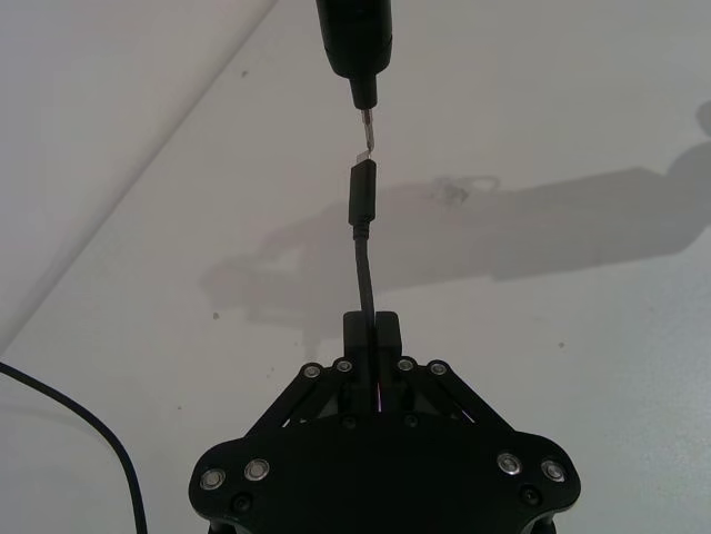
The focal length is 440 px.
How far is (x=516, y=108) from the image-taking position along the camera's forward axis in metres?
0.323

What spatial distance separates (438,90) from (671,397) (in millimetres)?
272

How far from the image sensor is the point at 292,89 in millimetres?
434

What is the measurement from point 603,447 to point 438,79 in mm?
297

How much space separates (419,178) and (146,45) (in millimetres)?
342

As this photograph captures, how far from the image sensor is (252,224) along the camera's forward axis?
0.362 m

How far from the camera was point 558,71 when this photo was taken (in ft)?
1.070

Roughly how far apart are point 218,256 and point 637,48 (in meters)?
0.352

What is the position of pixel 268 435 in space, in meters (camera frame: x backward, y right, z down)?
(-0.119, -0.023, 0.045)

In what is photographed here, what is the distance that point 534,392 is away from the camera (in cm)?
22.8

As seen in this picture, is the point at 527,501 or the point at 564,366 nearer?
the point at 527,501

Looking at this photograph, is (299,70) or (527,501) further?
(299,70)

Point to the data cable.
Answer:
(363, 250)

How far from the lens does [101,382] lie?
349 mm

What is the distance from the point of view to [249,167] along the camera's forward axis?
1.302ft

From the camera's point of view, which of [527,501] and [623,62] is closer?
[527,501]

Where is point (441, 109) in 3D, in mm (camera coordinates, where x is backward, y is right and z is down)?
(-350, 70, -127)

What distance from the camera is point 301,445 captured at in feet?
0.378
